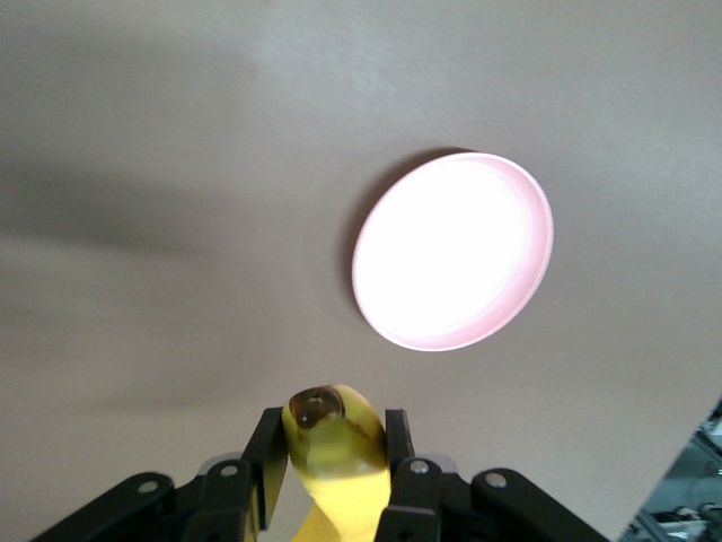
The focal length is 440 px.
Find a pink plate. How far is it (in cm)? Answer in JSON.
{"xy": [452, 253], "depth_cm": 41.2}
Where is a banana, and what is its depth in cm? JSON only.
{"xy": [332, 426], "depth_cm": 14.3}
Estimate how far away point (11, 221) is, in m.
0.31
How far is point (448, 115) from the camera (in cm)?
36.2
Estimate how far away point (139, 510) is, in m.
0.10
